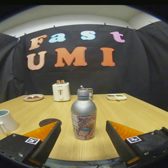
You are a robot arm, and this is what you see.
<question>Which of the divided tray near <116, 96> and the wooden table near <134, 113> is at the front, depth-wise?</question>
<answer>The wooden table, by the look of it.</answer>
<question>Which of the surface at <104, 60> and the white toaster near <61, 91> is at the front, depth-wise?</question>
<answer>The white toaster near <61, 91>, by the look of it.</answer>
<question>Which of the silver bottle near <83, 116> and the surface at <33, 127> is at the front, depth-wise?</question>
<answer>The silver bottle near <83, 116>, by the look of it.</answer>
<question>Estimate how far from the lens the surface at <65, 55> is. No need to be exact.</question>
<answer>Roughly 97 cm from the viewpoint.</answer>
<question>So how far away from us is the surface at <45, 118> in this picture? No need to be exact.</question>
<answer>32 cm.</answer>
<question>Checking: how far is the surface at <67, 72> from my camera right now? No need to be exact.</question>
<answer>About 98 cm from the camera.</answer>
